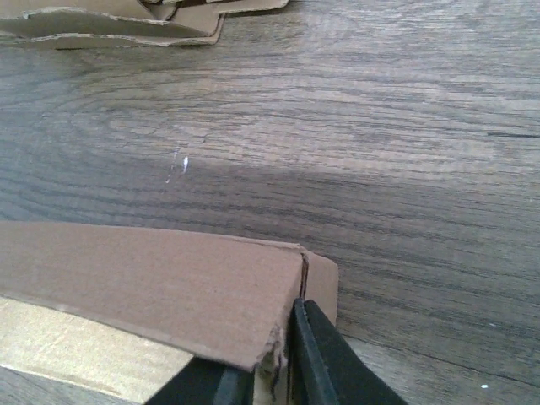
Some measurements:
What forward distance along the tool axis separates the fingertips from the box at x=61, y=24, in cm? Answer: 18.8
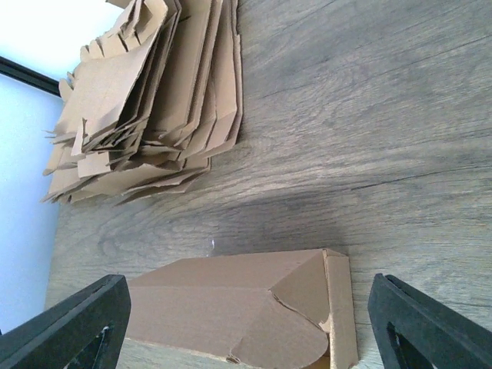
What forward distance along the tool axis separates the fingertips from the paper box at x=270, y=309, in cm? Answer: 4.5
